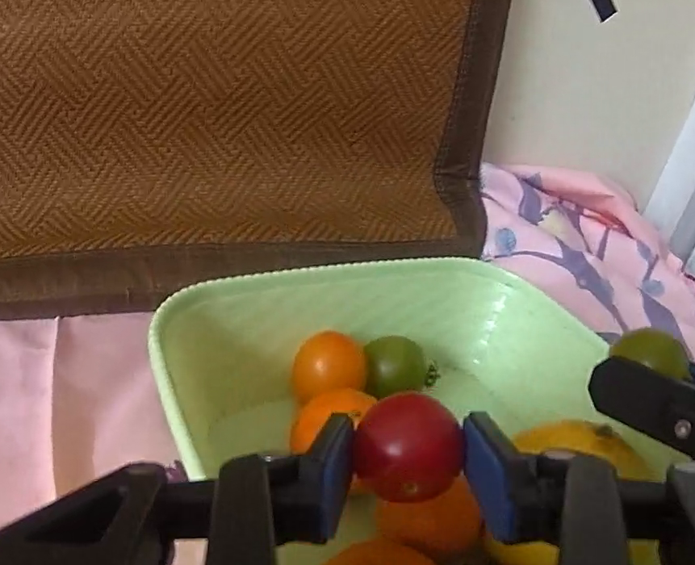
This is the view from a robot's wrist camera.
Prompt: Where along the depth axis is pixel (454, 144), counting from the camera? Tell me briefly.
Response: Pixel (454, 144) is at a depth of 39.8cm.

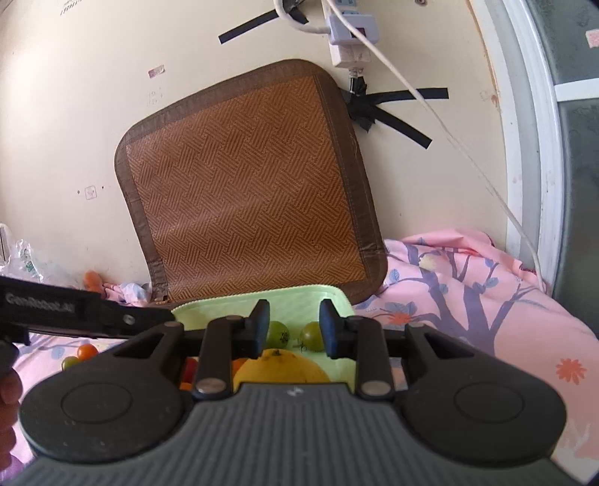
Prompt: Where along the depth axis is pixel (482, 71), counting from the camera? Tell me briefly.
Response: Pixel (482, 71) is at a depth of 31.9cm.

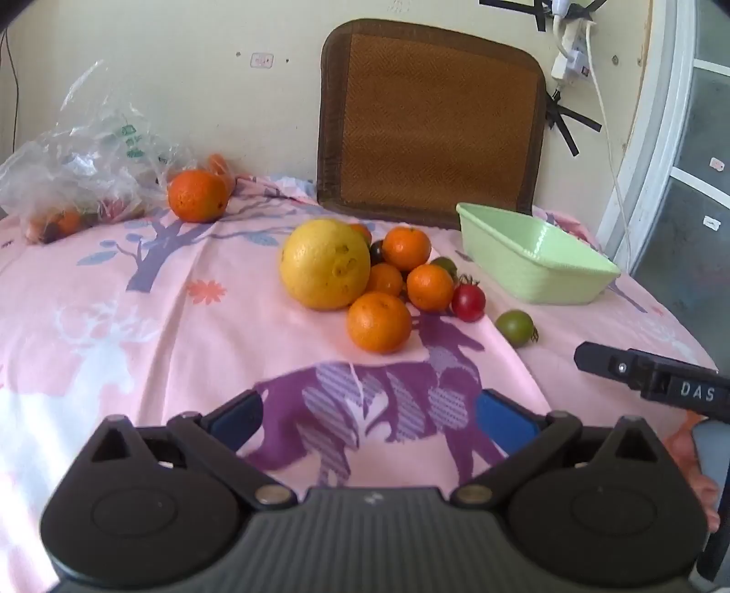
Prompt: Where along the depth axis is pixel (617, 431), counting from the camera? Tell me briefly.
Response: Pixel (617, 431) is at a depth of 7.2cm.

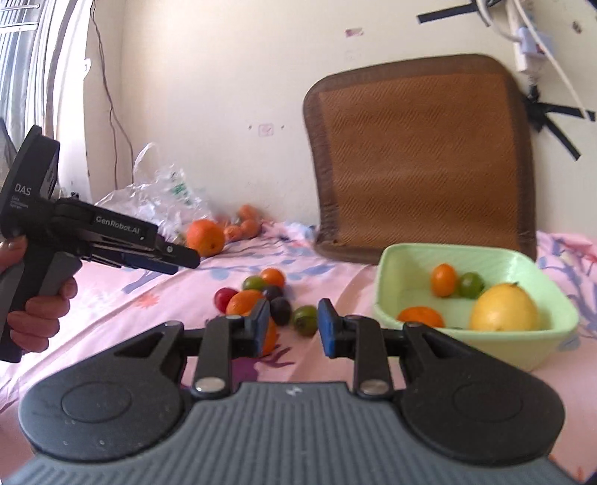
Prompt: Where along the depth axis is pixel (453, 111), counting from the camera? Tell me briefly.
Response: Pixel (453, 111) is at a depth of 34.4cm.

